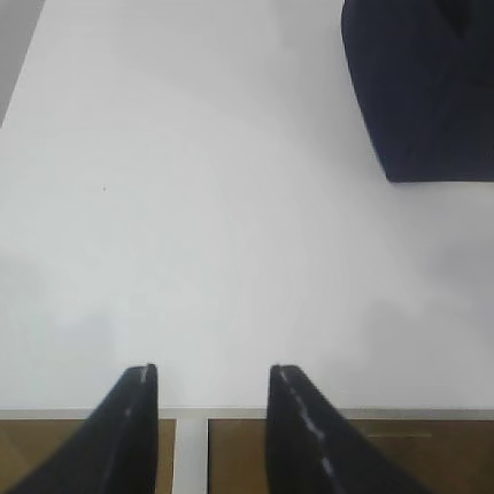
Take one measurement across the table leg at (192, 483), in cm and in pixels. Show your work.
Physical size ≈ 5.8 cm
Edge pixels: (173, 483), (206, 484)
Size in pixels = √((206 - 173)² + (484 - 483)²) = 33 px
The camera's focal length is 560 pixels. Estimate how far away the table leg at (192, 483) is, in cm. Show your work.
Depth = focal length × physical size / size in pixels = 560 × 5.8 / 33 = 98.4 cm
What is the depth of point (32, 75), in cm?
51.8
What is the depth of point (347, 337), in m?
0.342
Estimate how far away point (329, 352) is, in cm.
33.7
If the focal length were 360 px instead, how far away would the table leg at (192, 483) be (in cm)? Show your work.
Depth = focal length × physical size / size in pixels = 360 × 5.8 / 33 = 63.3 cm
